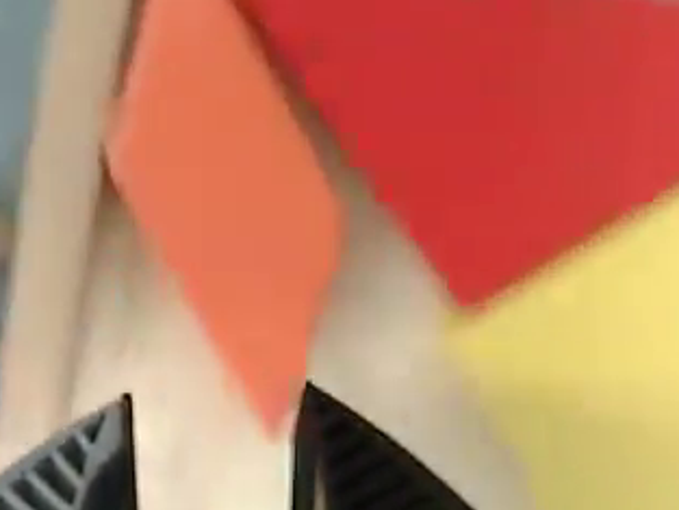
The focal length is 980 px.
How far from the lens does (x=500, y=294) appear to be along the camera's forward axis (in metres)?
0.148

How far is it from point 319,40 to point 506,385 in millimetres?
59

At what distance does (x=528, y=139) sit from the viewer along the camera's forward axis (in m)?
0.145

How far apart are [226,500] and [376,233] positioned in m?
0.048

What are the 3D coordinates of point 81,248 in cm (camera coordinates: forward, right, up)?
(14.0, -3.8, 0.1)

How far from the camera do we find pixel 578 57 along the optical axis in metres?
0.143

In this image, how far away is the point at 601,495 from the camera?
0.156m

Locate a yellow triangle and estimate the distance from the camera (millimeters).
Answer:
(671, 359), 152 millimeters

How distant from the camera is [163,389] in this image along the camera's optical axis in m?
0.148

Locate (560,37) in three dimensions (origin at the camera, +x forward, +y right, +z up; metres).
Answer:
(0.143, 0.030, 0.030)

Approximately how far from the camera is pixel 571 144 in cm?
14.5

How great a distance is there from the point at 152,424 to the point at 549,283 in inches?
2.50

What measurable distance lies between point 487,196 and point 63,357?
0.218 feet

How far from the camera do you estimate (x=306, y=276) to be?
0.460 ft

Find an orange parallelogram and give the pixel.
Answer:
[226,200]

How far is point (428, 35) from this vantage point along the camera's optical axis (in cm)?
14.2

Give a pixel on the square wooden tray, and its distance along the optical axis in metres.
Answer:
[46,200], 0.138 metres

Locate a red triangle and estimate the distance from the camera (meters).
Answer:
[519,90], 0.144 meters
